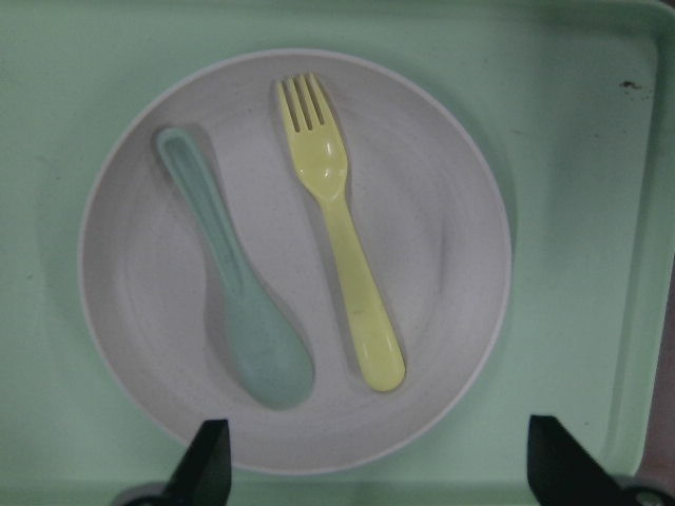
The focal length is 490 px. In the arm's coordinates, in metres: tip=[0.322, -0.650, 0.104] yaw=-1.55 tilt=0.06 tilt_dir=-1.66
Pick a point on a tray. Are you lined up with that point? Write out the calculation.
Tray: pixel (561, 86)
Going straight down, the gripper lands at: (354, 347)
Offset right in the picture ≈ 0.106 m
Offset up in the picture ≈ 0.130 m
Picture right, in the arm's axes = (cos(yaw), sin(yaw)) = (cos(-1.55), sin(-1.55)) = (0.021, -1.000)
Picture up, in the arm's axes = (-sin(yaw), cos(yaw)) = (1.000, 0.021)
Move = offset right × picture right + offset up × picture up = 0.106 × (0.021, -1.000) + 0.130 × (1.000, 0.021) = (0.132, -0.103) m
Goal = tip + move = (0.322, -0.650) + (0.132, -0.103) = (0.454, -0.753) m
Length of the move = √(0.132² + (-0.103)²) = 0.167 m
Lined up (within 0.02 m)? 0.167 ≥ 0.02, so no
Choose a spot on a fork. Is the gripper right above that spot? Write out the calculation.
Fork: pixel (312, 131)
Going straight down, the gripper lands at: (354, 347)
Offset right in the picture ≈ -0.019 m
Offset up in the picture ≈ 0.108 m
Picture right, in the arm's axes = (cos(yaw), sin(yaw)) = (cos(-1.55), sin(-1.55)) = (0.021, -1.000)
Picture up, in the arm's axes = (-sin(yaw), cos(yaw)) = (1.000, 0.021)
Move = offset right × picture right + offset up × picture up = -0.019 × (0.021, -1.000) + 0.108 × (1.000, 0.021) = (0.108, 0.021) m
Goal = tip + move = (0.322, -0.650) + (0.108, 0.021) = (0.430, -0.629) m
Length of the move = √(0.108² + 0.021²) = 0.110 m
Lined up (within 0.02 m)? 0.110 ≥ 0.02, so no
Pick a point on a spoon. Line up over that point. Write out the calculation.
Spoon: pixel (270, 355)
Going straight down, the gripper lands at: (354, 347)
Offset right in the picture ≈ -0.044 m
Offset up in the picture ≈ -0.003 m
Picture right, in the arm's axes = (cos(yaw), sin(yaw)) = (cos(-1.55), sin(-1.55)) = (0.021, -1.000)
Picture up, in the arm's axes = (-sin(yaw), cos(yaw)) = (1.000, 0.021)
Move = offset right × picture right + offset up × picture up = -0.044 × (0.021, -1.000) + (-0.003) × (1.000, 0.021) = (-0.004, 0.044) m
Goal = tip + move = (0.322, -0.650) + (-0.004, 0.044) = (0.318, -0.606) m
Length of the move = √((-0.004)² + 0.044²) = 0.044 m
Lined up before the move (within 0.02 m)? 0.044 ≥ 0.02, so no
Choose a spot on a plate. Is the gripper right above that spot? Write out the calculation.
Plate: pixel (423, 194)
Going straight down, the gripper lands at: (354, 347)
Offset right in the picture ≈ 0.036 m
Offset up in the picture ≈ 0.078 m
Picture right, in the arm's axes = (cos(yaw), sin(yaw)) = (cos(-1.55), sin(-1.55)) = (0.021, -1.000)
Picture up, in the arm's axes = (-sin(yaw), cos(yaw)) = (1.000, 0.021)
Move = offset right × picture right + offset up × picture up = 0.036 × (0.021, -1.000) + 0.078 × (1.000, 0.021) = (0.079, -0.034) m
Goal = tip + move = (0.322, -0.650) + (0.079, -0.034) = (0.401, -0.684) m
Length of the move = √(0.079² + (-0.034)²) = 0.086 m
Lined up (within 0.02 m)? 0.086 ≥ 0.02, so no
